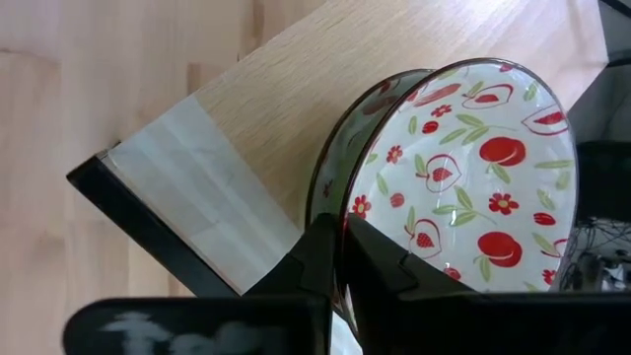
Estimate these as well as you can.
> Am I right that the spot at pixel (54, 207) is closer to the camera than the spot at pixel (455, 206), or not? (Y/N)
N
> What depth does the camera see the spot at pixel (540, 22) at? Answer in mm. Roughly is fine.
263 millimeters, roughly.
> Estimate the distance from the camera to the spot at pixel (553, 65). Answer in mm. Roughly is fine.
Maybe 280 millimeters.
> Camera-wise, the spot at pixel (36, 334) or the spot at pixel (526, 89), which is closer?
That would be the spot at pixel (526, 89).
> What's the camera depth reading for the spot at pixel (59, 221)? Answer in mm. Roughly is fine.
Maybe 249 millimeters.
